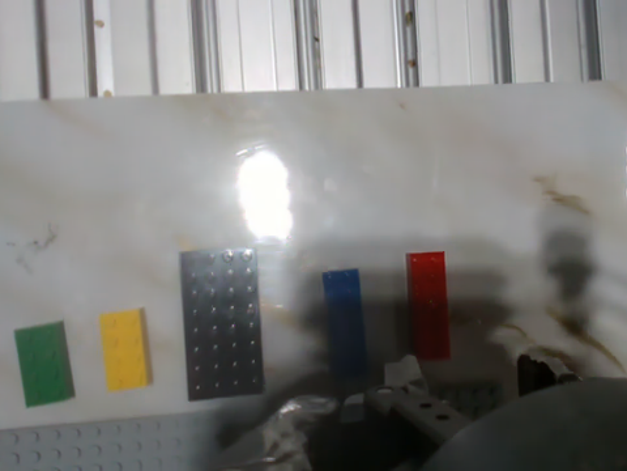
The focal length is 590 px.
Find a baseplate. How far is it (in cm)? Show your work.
Location: (221, 308)
Endpoints: (217, 250), (227, 395)
Apparent span = sqrt((227 - 217)^2 + (395 - 250)^2) = 145 px
Physical span: about 6.3 cm
Depth = focal length * physical span / apparent span = 590 * 6.3 / 145 = 25.6 cm
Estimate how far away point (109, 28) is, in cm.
26.0
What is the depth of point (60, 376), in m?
0.24
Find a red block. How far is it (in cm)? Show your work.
Location: (427, 263)
Endpoints: (425, 252), (432, 358)
Apparent span = sqrt((432 - 425)^2 + (358 - 252)^2) = 106 px
Physical span: about 4.8 cm
Depth = focal length * physical span / apparent span = 590 * 4.8 / 106 = 26.7 cm
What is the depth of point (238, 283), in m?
0.26
